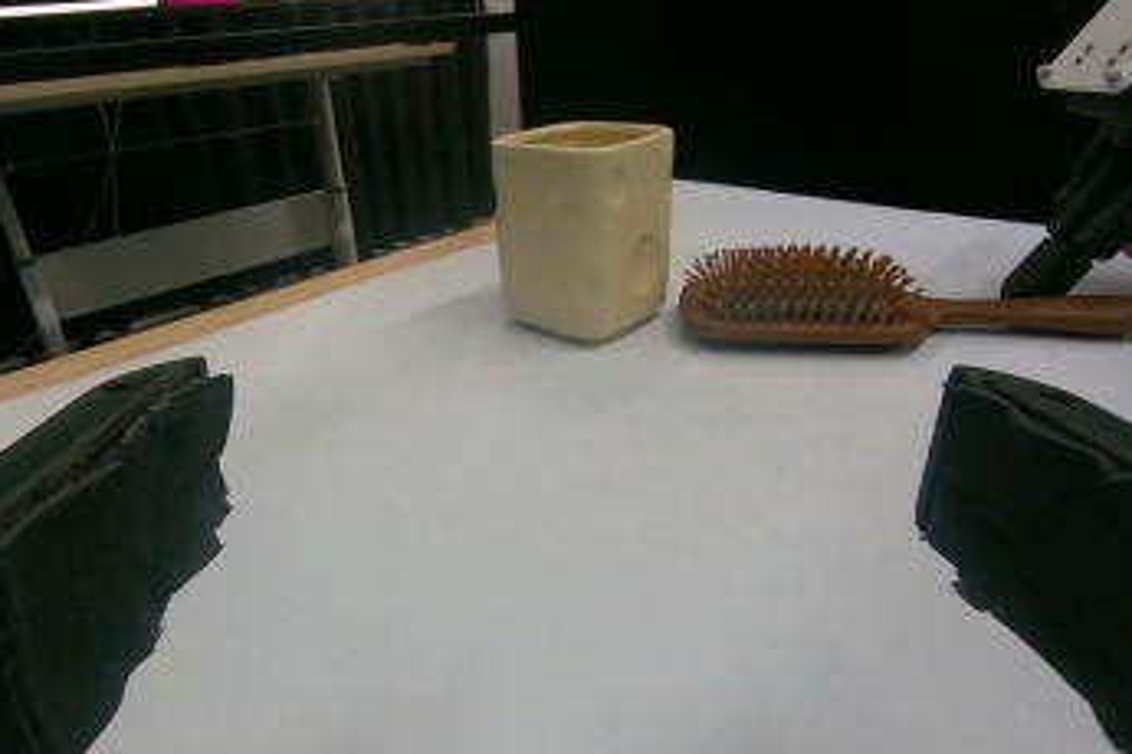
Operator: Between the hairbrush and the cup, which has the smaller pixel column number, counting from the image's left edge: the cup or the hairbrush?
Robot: The cup
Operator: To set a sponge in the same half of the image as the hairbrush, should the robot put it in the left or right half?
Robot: Right
